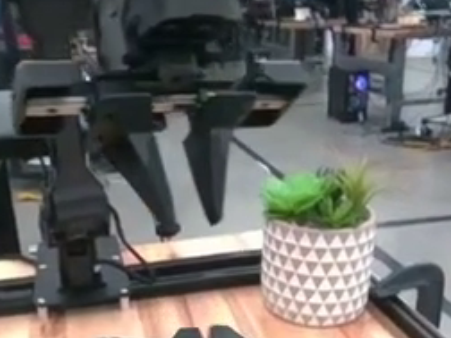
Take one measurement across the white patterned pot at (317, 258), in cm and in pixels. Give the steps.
True size ≈ 12.6 cm
Opposite edges: (262, 270), (371, 270)
Size in pixels = 371 - 262 = 109 px
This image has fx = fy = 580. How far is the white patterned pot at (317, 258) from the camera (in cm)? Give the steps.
Depth = focal length * true size / size in pixels = 580 * 12.6 / 109 = 67.0 cm
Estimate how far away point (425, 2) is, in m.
4.66
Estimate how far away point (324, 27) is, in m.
5.75
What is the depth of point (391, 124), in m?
5.07
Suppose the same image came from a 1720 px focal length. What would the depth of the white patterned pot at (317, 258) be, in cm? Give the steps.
Depth = focal length * true size / size in pixels = 1720 * 12.6 / 109 = 198.8 cm
